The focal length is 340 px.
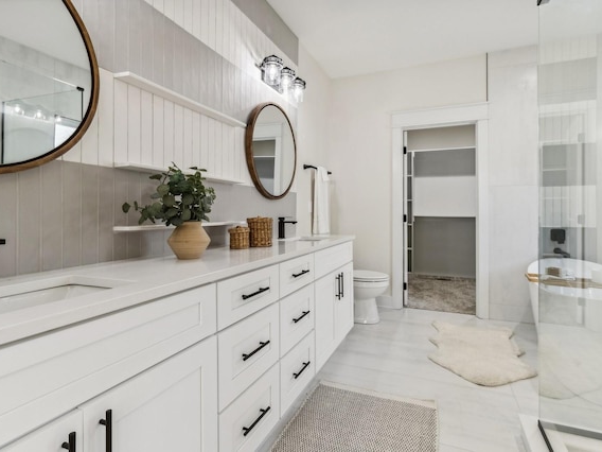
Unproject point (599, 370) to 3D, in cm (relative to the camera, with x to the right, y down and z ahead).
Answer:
(123, 60, 136)

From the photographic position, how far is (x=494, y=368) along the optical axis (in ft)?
7.50

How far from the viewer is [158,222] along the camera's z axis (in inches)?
62.2

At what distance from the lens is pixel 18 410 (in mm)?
599

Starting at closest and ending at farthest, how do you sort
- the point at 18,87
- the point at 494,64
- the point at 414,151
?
the point at 18,87 < the point at 494,64 < the point at 414,151

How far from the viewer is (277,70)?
2.45 metres

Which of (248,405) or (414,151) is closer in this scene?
(248,405)

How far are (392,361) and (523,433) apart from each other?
930mm

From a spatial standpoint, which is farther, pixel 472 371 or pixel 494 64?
pixel 494 64

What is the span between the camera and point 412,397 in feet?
6.47

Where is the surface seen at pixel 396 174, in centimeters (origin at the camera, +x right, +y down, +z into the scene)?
(108, -57, 373)

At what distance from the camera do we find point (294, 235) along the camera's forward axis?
293 centimetres

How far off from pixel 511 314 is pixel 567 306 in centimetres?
214

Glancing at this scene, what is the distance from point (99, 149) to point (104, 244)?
0.37 metres

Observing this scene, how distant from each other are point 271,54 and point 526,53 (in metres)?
2.53

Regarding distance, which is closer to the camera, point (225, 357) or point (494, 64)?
point (225, 357)

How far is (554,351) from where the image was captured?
1539mm

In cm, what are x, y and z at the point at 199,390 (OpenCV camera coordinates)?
(-31, 51, 104)

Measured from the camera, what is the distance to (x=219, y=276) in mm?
1128

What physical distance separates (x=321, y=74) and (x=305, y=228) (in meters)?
1.80

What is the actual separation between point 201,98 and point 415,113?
260 centimetres

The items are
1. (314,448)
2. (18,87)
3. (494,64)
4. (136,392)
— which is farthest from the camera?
(494,64)

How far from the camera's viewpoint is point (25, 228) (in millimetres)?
1079
